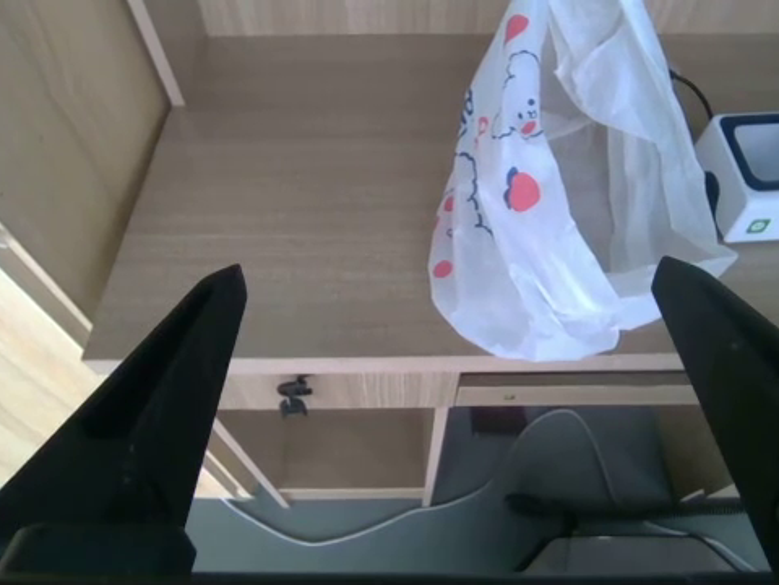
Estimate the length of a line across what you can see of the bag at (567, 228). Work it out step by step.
True size ≈ 26.0 cm
Endpoints: (497, 32), (609, 347)
Size in the image = √((609 − 497)² + (347 − 32)²) = 334 px
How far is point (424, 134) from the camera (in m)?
0.604
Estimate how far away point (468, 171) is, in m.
0.446
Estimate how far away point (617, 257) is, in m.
0.502
